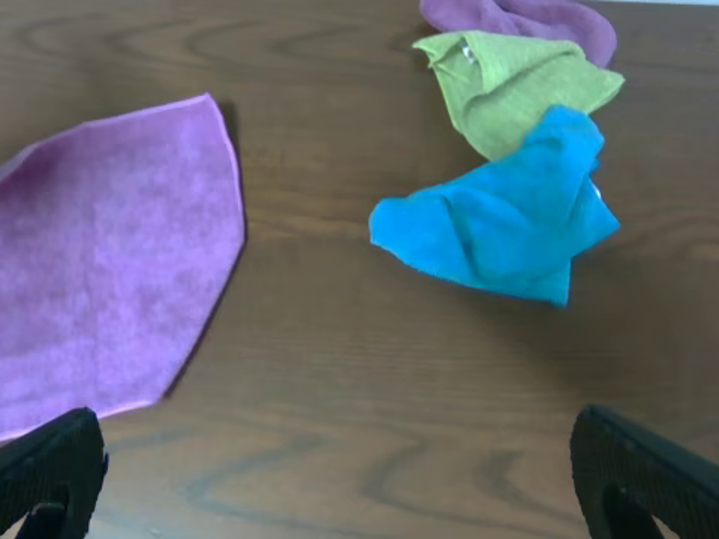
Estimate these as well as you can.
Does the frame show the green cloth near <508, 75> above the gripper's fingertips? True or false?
True

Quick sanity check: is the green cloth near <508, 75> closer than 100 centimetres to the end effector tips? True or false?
True

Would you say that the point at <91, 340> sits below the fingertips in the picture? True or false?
False

